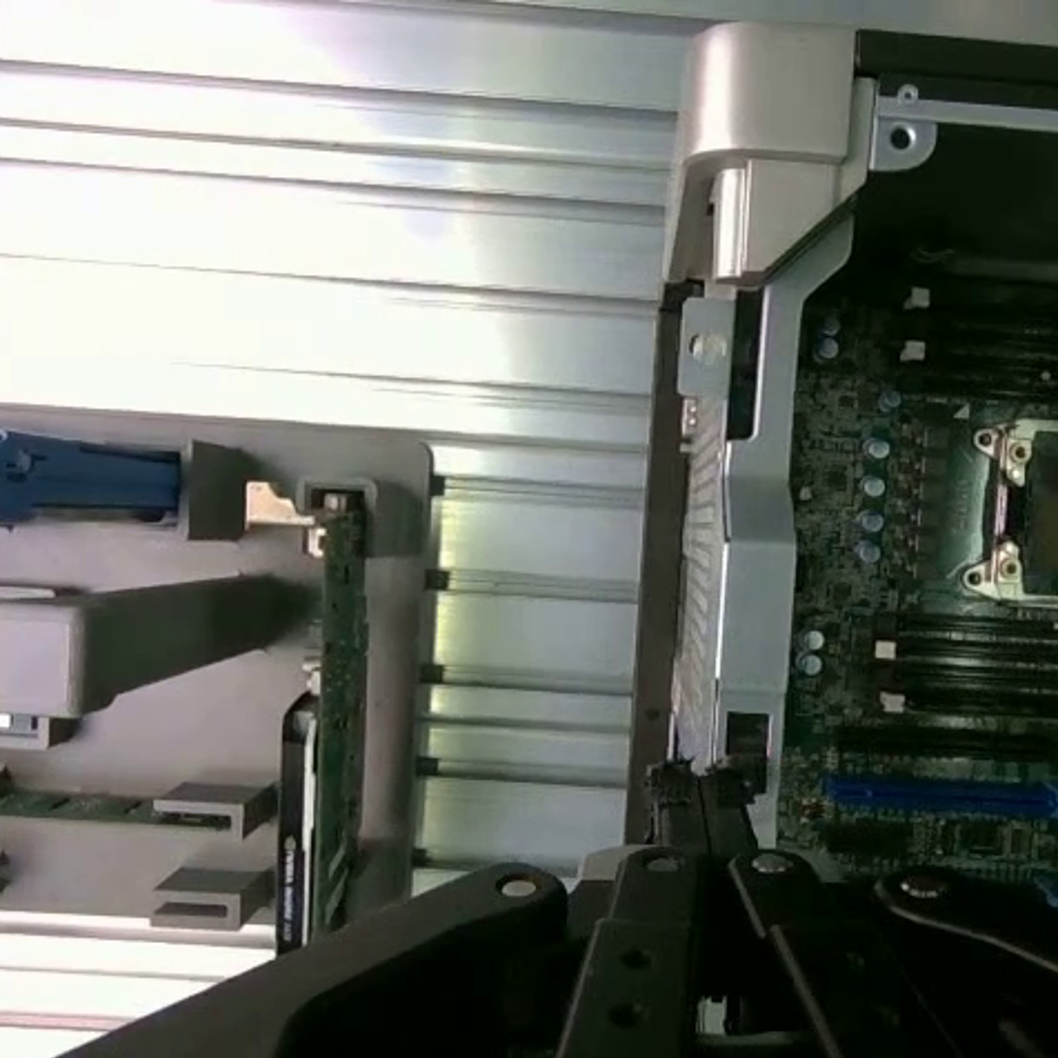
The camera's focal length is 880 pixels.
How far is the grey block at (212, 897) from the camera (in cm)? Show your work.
Real span ≈ 2.2 cm
Edge pixels: (211, 927), (213, 869)
Span in pixels = √((213 - 211)² + (927 - 869)²) = 58 px
Distance = focal length × real span / span in pixels = 880 × 2.2 / 58 = 33.4 cm
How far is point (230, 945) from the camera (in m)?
0.373
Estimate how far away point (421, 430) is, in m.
0.367
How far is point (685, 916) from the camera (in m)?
0.094
